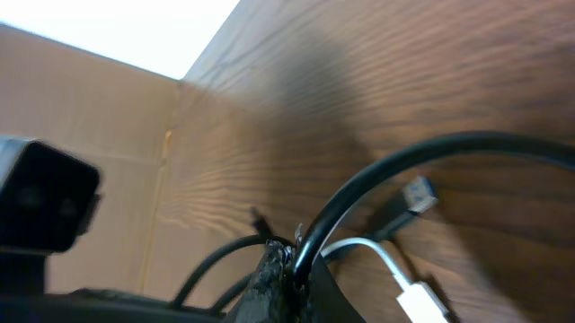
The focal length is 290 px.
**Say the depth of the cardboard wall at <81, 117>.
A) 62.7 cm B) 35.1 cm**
A

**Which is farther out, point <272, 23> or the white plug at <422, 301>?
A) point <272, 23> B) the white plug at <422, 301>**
A

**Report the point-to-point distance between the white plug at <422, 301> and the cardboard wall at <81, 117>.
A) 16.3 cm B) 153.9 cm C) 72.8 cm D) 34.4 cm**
C

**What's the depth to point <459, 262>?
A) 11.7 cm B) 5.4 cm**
A

